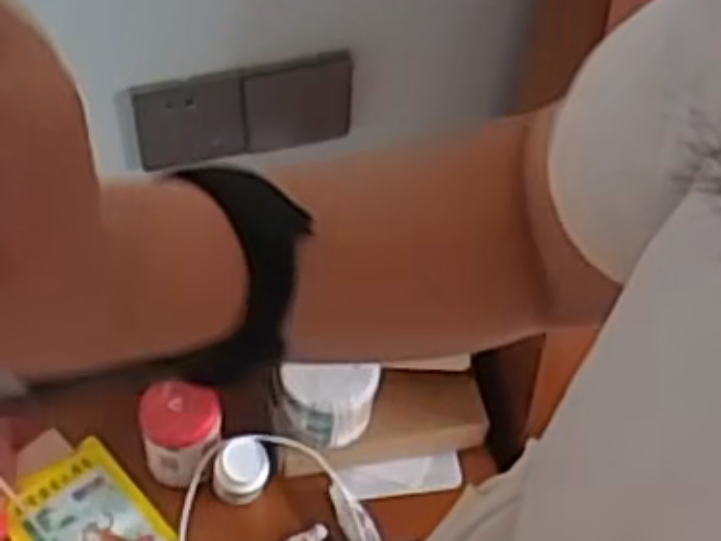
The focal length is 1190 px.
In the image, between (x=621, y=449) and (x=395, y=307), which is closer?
(x=621, y=449)

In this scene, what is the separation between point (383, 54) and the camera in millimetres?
916

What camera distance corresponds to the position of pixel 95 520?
3.368 ft

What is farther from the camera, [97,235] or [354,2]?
[354,2]

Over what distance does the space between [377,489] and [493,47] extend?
16.23 inches

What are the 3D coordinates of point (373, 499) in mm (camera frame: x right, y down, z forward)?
(12, 207, 1070)

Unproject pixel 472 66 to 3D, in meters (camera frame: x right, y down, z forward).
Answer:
(0.088, -0.160, 0.938)

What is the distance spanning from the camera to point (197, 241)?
0.34 meters

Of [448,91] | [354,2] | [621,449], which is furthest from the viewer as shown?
[448,91]

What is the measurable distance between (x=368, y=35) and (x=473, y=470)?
423mm

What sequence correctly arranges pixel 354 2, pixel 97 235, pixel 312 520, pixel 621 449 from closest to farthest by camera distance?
pixel 621 449, pixel 97 235, pixel 354 2, pixel 312 520

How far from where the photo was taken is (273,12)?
85.7 cm

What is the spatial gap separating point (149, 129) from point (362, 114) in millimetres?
173

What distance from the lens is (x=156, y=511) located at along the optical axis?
3.372 feet

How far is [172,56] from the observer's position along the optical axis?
34.31 inches

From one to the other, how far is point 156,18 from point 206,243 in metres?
0.53

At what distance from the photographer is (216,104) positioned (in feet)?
2.94

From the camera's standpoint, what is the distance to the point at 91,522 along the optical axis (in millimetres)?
1024

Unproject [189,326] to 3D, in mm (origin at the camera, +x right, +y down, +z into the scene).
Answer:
(-50, 16, 344)

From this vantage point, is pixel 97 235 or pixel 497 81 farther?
pixel 497 81

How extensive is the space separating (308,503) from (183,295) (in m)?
0.76

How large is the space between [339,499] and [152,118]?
39.4 cm

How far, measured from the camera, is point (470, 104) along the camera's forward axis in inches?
37.98
